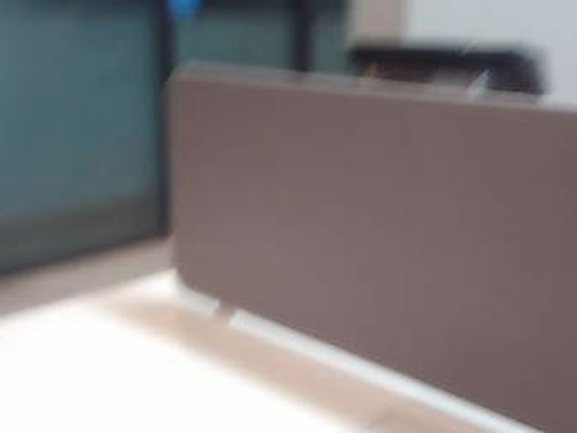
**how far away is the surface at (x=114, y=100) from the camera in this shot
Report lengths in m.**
3.303 m from the camera.

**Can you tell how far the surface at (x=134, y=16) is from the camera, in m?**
Maybe 3.281 m.

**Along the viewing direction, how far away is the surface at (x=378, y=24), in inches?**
Depth: 141.5 in.

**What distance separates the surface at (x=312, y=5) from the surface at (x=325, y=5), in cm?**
It comes to 9.3 cm.

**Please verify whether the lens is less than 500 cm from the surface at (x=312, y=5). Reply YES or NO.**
YES

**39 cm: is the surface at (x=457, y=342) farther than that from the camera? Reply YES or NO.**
YES

